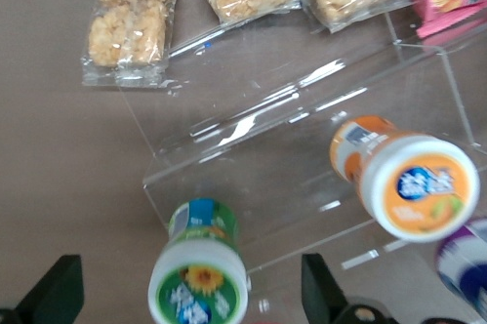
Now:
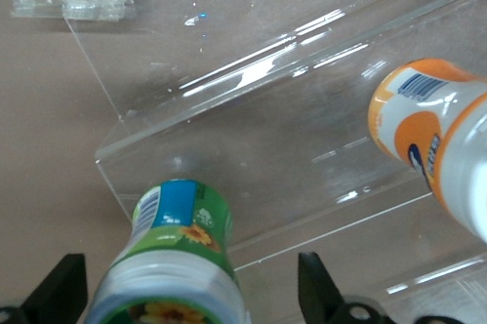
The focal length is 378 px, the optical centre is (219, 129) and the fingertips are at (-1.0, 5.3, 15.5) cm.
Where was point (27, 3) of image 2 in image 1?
[93, 75]
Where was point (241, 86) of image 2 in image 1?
[244, 133]
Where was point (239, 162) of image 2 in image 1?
[243, 186]
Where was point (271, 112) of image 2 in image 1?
[265, 151]
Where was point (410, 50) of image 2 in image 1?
[360, 107]
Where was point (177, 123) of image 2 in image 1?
[200, 159]
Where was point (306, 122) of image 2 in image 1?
[290, 158]
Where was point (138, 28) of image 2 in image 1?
[167, 90]
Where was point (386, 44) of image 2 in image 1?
[344, 104]
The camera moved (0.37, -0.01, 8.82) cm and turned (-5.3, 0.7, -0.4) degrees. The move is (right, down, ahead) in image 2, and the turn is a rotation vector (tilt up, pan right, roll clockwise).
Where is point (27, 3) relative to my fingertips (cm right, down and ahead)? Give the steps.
Same point in image 1: (93, 75)
Lens distortion: small
With the camera's turn undone = (93, 75) rotated by (5.3, -0.7, 0.4) degrees = (86, 38)
Shift in x = 86 − 27 = 59 px
Pixels from centre = 86 − 219 = -133 px
Depth = (focal length × move right − pixels from centre × move ahead) ÷ shift = (378 × 0.37 − (-133) × 8.82) ÷ 59 = (139.86 − (-1173.06)) ÷ 59 = 1312.92 ÷ 59 = 22.3 cm
Right of the camera ≈ -11.5 cm
Down from the camera ≈ -7.5 cm
From the fingertips = (right, down, depth) − fingertips = (-11.5, -7.5, 22.3) − (-1.0, 5.3, 15.5) = (-10.5, -12.8, 6.8) cm
Between the fingers? no
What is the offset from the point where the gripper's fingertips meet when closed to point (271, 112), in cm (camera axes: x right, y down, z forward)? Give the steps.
Same point in image 1: (265, 151)
Lens distortion: small, but the shift is too small to rely on once the turn is undone
Depth by eye ≈ 19.8 cm
Right of the camera = (x − centre x) × depth ÷ focal length = (271 − 219) × 19.8 ÷ 378 = 2.7 cm
Down from the camera = (y − centre y) × depth ÷ focal length = (112 − 129) × 19.8 ÷ 378 = -0.9 cm
From the fingertips = (right, down, depth) − fingertips = (2.7, -0.9, 19.8) − (-1.0, 5.3, 15.5) = (3.7, -6.2, 4.3) cm
Between the fingers? no
